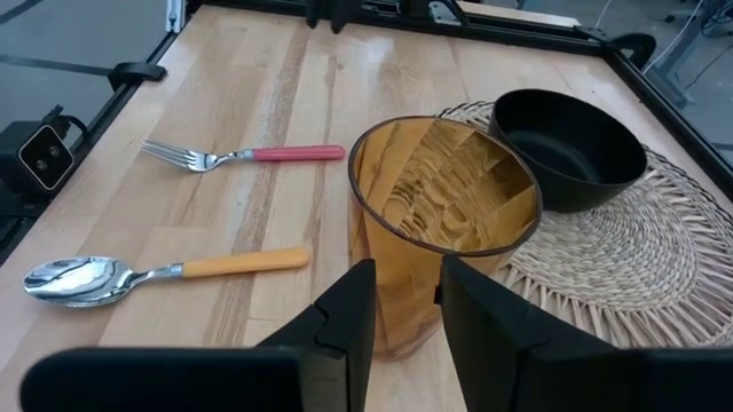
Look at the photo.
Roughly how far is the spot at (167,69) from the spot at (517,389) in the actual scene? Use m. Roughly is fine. 0.54 meters.
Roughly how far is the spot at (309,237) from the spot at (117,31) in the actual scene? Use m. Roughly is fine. 2.28 meters.
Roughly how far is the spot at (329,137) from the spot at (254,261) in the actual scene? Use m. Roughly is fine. 0.18 meters.
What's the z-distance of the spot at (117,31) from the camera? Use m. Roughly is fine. 1.95 meters.
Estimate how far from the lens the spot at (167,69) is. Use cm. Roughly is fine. 47 centimeters.
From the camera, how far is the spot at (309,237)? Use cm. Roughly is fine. 33 centimeters.
